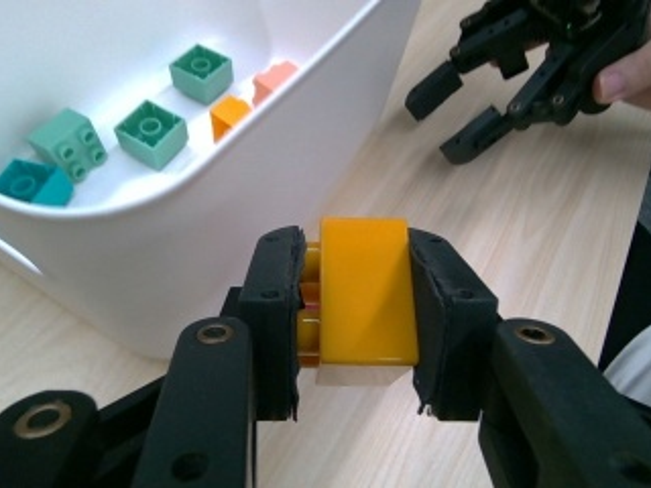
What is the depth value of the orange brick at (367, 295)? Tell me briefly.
The depth of the orange brick at (367, 295) is 9.2 centimeters.

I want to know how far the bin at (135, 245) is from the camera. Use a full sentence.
The camera's distance to the bin at (135, 245) comes out to 11.6 centimeters.

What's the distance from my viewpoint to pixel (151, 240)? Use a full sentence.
From the viewpoint of this photo, pixel (151, 240) is 11.8 centimeters away.

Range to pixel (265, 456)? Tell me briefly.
The depth of pixel (265, 456) is 21.2 centimeters.

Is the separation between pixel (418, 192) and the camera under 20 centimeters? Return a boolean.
false

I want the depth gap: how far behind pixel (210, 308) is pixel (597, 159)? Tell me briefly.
The range offset of pixel (597, 159) beyond pixel (210, 308) is 15.9 centimeters.

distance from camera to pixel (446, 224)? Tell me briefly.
The image puts pixel (446, 224) at a depth of 29.9 centimeters.

